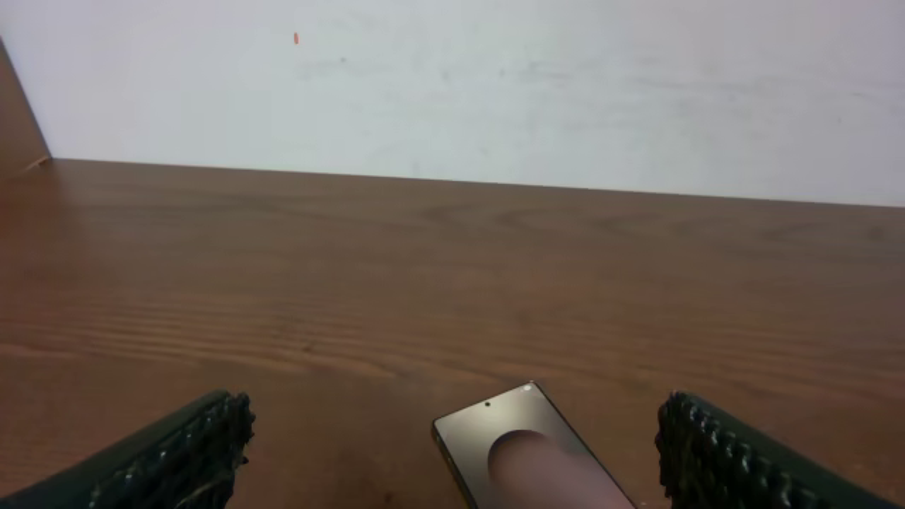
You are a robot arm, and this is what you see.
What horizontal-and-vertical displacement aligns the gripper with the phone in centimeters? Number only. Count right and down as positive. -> [3.8, 14.6]
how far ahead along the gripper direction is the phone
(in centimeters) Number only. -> 10.8
